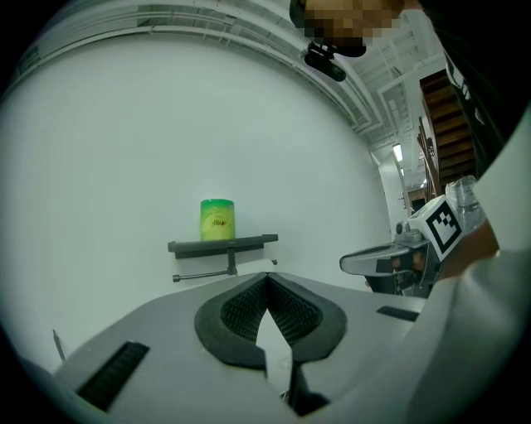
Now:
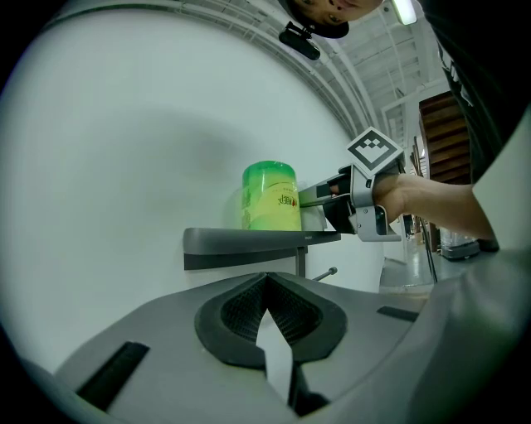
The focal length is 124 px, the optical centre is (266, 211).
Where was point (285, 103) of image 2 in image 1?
[254, 116]
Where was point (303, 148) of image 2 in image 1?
[267, 160]
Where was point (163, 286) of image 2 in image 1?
[167, 266]
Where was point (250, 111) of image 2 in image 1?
[213, 144]
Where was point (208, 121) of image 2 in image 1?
[180, 167]
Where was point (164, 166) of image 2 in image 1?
[160, 206]
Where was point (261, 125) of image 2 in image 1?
[223, 154]
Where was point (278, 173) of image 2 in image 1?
[213, 207]
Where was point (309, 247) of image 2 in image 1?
[264, 244]
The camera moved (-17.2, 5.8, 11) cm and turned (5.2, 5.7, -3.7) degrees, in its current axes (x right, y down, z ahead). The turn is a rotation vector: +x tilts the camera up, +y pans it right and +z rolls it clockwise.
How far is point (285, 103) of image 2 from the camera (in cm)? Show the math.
Same point in image 1: (254, 116)
Lens distortion: too large to triangulate
Estimated depth ≈ 45.2 cm
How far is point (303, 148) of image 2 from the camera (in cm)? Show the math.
Same point in image 1: (267, 160)
Lens distortion: too large to triangulate
Estimated depth ≈ 42.5 cm
